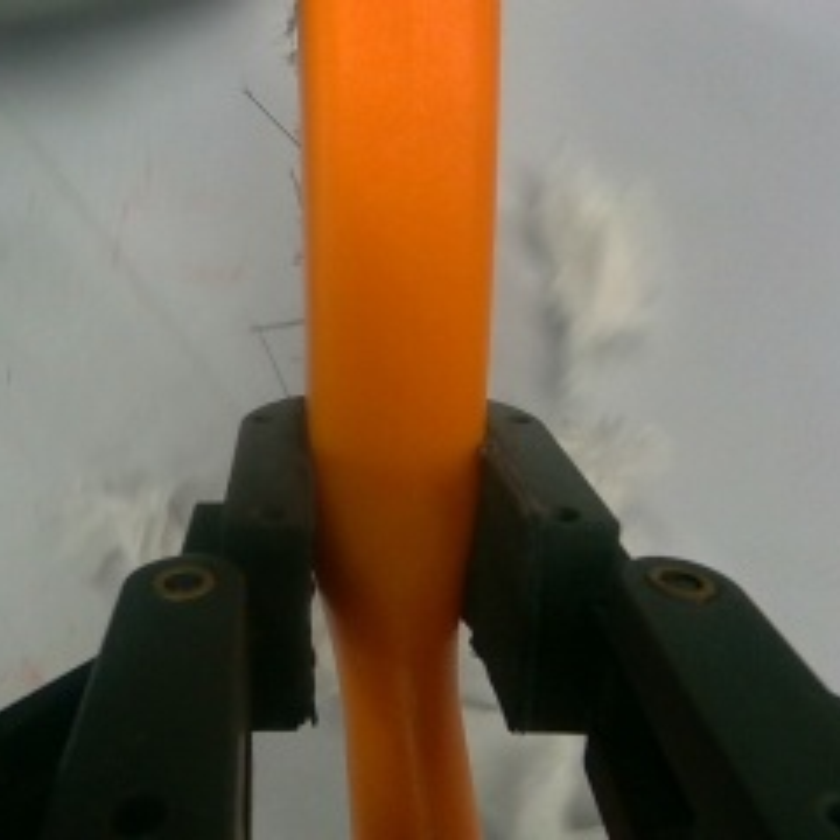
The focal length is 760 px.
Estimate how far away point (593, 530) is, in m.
0.07
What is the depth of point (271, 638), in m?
0.08
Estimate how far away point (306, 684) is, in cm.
8.0
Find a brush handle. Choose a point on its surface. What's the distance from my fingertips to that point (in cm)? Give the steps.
Where the fingertips would meet: pixel (377, 463), depth ≈ 11.2 cm
Brush handle: pixel (400, 211), depth ≈ 8.2 cm
Forward = object depth − fingertip depth = 8.2 − 11.2 = -3.0 cm
Right of the fingertips ≈ 0.0 cm
Down from the fingertips ≈ -2.9 cm
Straight-line distance = √(forward² + right² + down²) = √((-3.0)² + 0.0² + (-2.9)²) = 4.2 cm
